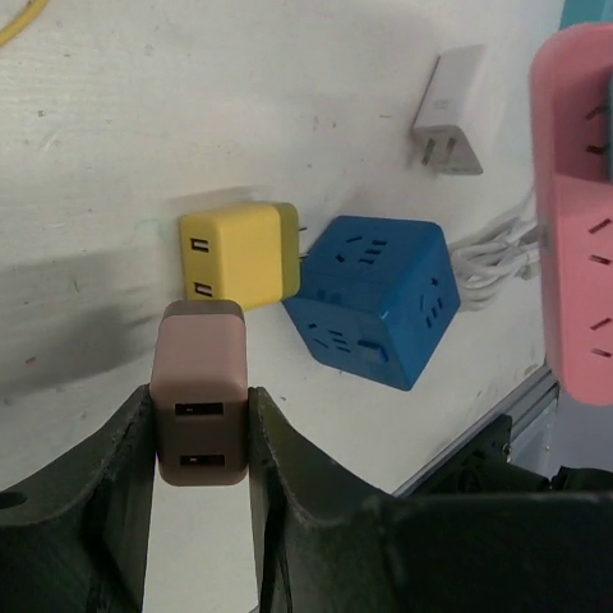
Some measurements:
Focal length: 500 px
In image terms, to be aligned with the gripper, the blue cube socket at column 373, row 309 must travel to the left.
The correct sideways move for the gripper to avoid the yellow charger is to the left.
